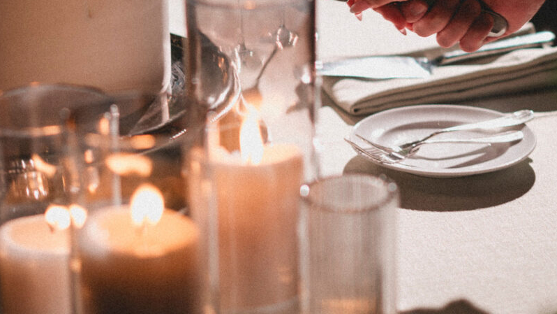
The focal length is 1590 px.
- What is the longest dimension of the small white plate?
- 0.13 metres.
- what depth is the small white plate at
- 1.20 metres.
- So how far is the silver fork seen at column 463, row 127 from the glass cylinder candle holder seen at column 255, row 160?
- 0.30 metres.
